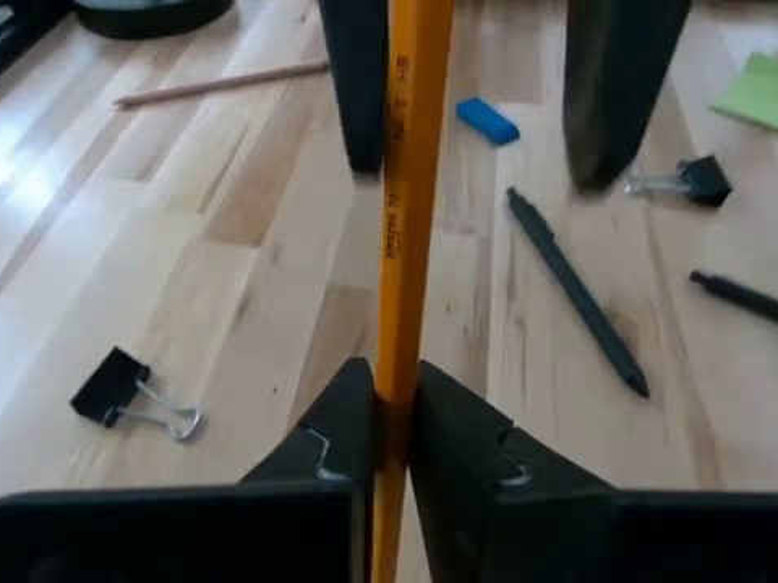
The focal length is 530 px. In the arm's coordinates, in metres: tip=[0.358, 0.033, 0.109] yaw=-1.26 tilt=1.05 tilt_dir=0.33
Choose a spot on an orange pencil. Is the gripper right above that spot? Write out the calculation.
Orange pencil: at (401, 243)
Where the gripper would land: (403, 387)
Gap right in the image: about -0.003 m
Gap up in the image: about -0.001 m
Image right, in the arm's axes = (cos(yaw), sin(yaw)) = (cos(-1.26), sin(-1.26)) = (0.306, -0.952)
Image up, in the arm's axes = (-sin(yaw), cos(yaw)) = (0.952, 0.306)
Move = gap right * image right + gap up * image up = -0.003 * (0.306, -0.952) + (-0.001) * (0.952, 0.306) = (-0.002, 0.003) m
Goal = tip + move = (0.358, 0.033) + (-0.002, 0.003) = (0.356, 0.036) m
Distance to move = sqrt((-0.002)^2 + 0.003^2) = 0.004 m
Lined up (within 0.02 m)? 0.004 < 0.02, so yes
